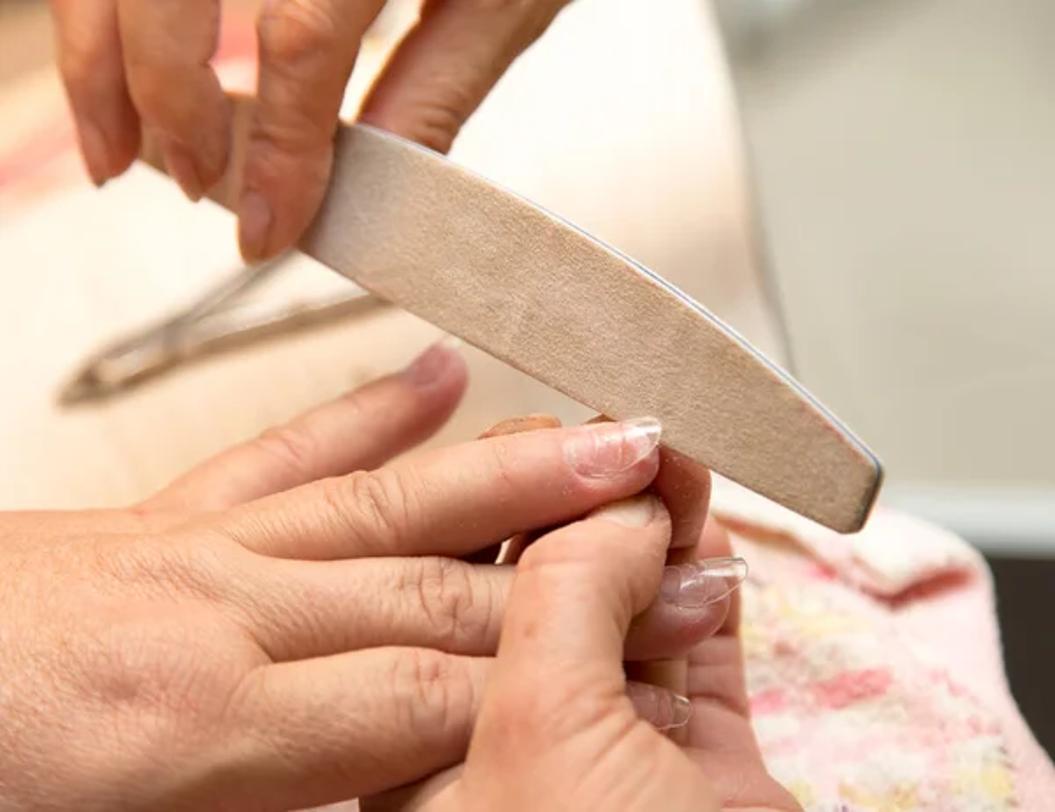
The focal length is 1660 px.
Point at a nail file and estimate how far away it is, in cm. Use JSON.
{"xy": [575, 319], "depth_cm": 29.8}
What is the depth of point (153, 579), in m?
0.297
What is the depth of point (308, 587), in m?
0.292
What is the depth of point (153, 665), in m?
0.282
